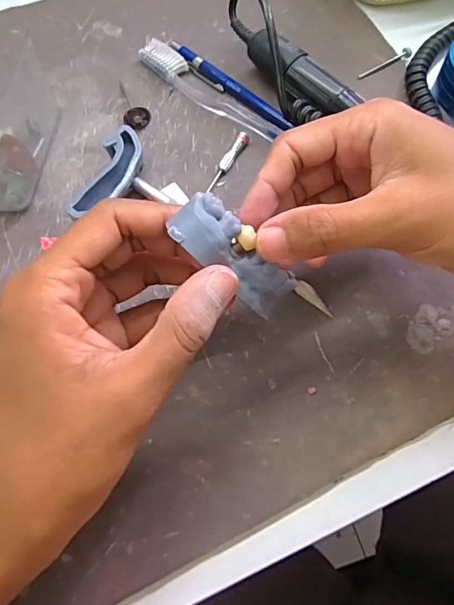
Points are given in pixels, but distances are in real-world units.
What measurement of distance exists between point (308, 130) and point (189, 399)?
0.144 m

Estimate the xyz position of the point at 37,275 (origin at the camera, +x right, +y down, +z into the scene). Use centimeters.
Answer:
(-6.7, -1.2, 16.6)

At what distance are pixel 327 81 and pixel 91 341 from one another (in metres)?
0.206

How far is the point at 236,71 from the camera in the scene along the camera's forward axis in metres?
0.288

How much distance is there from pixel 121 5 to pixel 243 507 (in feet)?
1.155

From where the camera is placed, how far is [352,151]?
17.3cm

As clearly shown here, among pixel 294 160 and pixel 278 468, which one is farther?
pixel 278 468

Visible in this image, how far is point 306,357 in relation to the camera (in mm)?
234

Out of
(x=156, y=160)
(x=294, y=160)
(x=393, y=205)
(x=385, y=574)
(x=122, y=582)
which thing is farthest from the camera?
(x=385, y=574)

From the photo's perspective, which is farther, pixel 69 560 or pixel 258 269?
pixel 69 560

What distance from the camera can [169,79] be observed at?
0.931 feet

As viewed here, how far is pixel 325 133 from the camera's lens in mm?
172

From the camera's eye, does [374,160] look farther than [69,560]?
No

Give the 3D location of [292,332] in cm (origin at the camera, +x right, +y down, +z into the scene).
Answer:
(3.6, 1.3, 23.8)

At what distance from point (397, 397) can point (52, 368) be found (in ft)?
0.524

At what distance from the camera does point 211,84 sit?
28.4cm

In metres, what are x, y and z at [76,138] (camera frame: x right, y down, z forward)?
(-0.099, -0.111, 0.281)

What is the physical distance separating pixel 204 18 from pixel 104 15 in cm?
7.9

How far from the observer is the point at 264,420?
22.9 cm

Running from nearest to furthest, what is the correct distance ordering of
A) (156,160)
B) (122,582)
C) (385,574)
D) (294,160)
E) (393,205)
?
1. (393,205)
2. (294,160)
3. (122,582)
4. (156,160)
5. (385,574)

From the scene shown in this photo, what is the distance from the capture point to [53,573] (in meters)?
0.222

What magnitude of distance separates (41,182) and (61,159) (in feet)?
0.066

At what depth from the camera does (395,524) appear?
0.541 m
